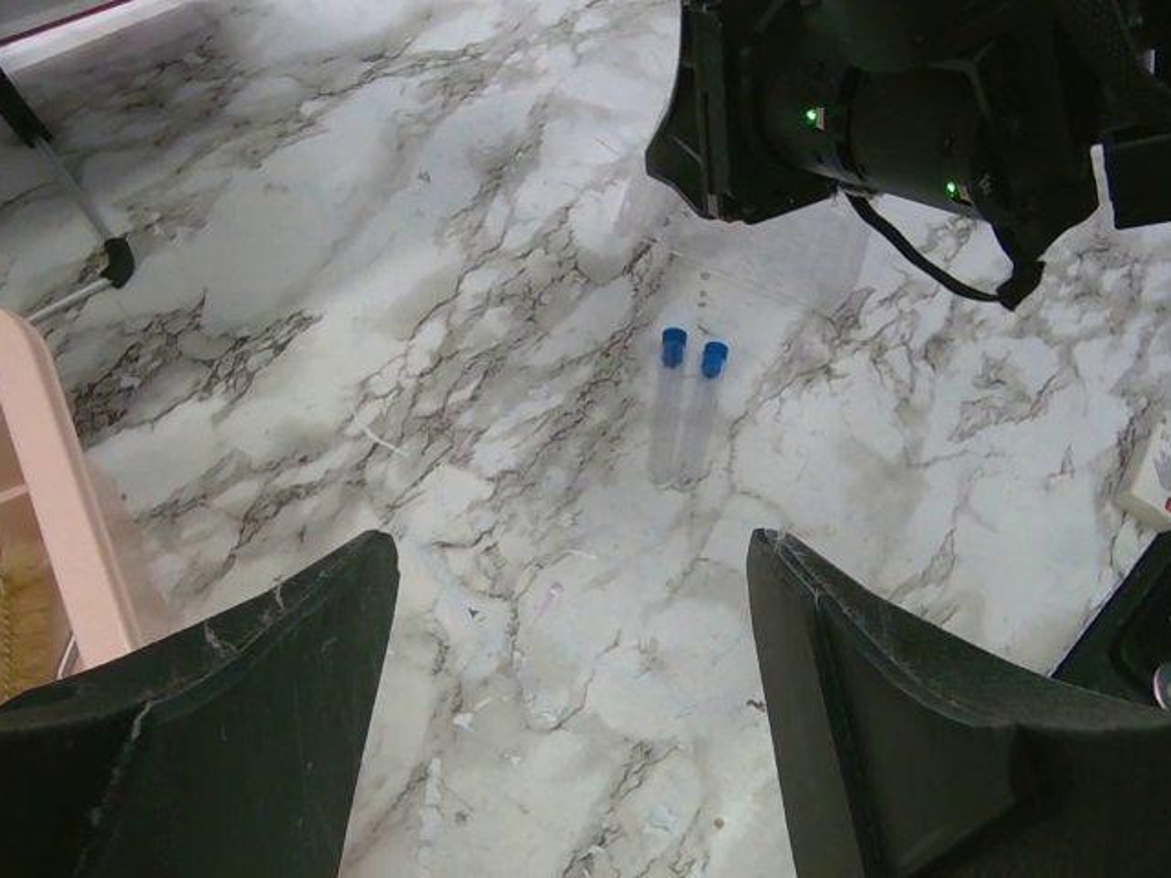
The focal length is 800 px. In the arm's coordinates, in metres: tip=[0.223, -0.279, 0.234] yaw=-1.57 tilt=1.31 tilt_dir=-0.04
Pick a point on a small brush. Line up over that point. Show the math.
Small brush: pixel (6, 577)
Spot straight below the gripper: (515, 699)
Error right in the image ≈ -0.212 m
Error up in the image ≈ 0.042 m
Image right, in the arm's axes = (cos(yaw), sin(yaw)) = (cos(-1.57), sin(-1.57)) = (0.001, -1.000)
Image up, in the arm's axes = (-sin(yaw), cos(yaw)) = (1.000, 0.001)
Move = error right × image right + error up × image up = -0.212 × (0.001, -1.000) + 0.042 × (1.000, 0.001) = (0.042, 0.212) m
Target = tip + move = (0.223, -0.279) + (0.042, 0.212) = (0.265, -0.067) m
Distance to move = √(0.042² + 0.212²) = 0.216 m
Already lined up (within 0.02 m)? 0.216 ≥ 0.02, so no
